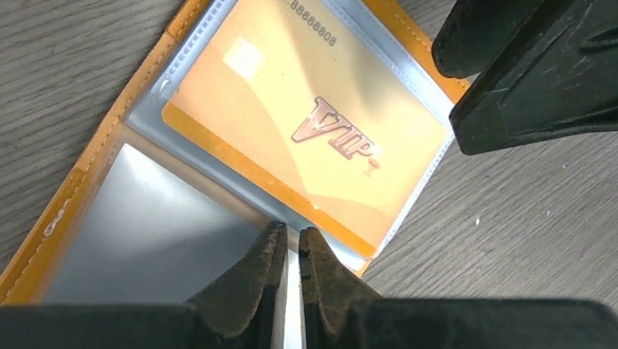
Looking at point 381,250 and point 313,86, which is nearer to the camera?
point 313,86

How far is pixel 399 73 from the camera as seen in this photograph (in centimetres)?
15.2

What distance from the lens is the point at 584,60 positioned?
0.10 metres

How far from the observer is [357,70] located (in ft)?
0.47

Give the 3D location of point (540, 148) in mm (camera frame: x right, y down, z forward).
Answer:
(107, -12, 213)

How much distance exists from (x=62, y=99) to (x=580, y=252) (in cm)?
25.1

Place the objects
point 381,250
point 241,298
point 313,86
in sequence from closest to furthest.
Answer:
1. point 241,298
2. point 313,86
3. point 381,250

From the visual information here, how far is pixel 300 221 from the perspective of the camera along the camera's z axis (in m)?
0.14

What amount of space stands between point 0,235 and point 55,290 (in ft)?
0.06

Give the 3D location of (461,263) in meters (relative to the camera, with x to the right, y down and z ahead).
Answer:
(0.067, 0.039, 0.200)

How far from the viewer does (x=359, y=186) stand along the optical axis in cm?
15.1

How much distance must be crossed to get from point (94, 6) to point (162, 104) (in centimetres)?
3.0

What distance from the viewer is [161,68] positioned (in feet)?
0.40

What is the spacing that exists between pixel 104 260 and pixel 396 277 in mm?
110

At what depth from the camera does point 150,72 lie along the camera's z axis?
0.405 ft

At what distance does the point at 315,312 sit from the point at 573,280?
0.723 feet

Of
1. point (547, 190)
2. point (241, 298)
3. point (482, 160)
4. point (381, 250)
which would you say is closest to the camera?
point (241, 298)

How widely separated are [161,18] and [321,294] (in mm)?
87

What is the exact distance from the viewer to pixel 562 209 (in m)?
0.23

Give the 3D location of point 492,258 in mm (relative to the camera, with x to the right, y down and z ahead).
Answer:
(84, 38, 209)

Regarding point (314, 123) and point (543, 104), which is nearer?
point (543, 104)

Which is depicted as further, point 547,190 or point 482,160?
point 547,190

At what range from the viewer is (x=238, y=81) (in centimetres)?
12.7
